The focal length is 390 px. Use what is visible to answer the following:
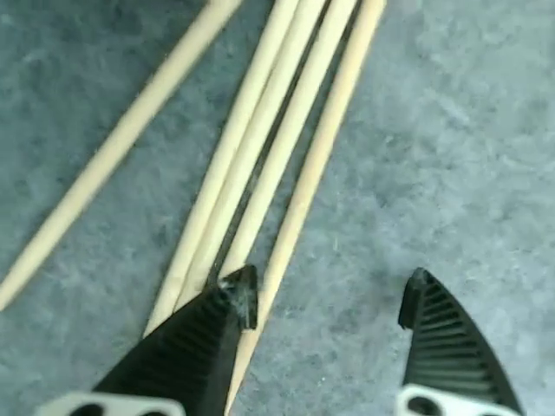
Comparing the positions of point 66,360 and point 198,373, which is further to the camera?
point 66,360

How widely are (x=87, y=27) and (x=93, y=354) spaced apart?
11.0 centimetres

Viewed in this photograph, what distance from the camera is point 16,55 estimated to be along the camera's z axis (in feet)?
0.39

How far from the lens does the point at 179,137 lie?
12.5cm

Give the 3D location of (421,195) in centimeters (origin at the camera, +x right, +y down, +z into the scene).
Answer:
(4.5, -0.4, 12.9)

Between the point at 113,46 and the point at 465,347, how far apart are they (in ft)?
0.41

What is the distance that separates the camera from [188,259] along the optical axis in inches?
5.20

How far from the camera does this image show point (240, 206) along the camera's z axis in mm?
131

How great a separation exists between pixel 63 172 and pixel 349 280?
10.1cm

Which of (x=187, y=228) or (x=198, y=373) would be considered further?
(x=187, y=228)

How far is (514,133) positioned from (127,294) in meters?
0.14

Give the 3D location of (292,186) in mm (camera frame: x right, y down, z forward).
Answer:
(2, -7, 129)

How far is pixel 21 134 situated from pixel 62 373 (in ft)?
0.28

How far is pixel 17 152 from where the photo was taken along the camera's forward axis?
0.12 metres

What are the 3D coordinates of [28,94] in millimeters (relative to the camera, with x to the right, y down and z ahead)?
(-79, -35, 121)

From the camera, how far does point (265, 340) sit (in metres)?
0.14

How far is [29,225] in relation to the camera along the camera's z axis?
12.9 centimetres

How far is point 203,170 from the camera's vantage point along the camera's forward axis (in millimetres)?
127

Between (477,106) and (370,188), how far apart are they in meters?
0.04

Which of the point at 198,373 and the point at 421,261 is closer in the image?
the point at 198,373

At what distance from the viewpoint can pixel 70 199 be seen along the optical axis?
0.419 ft
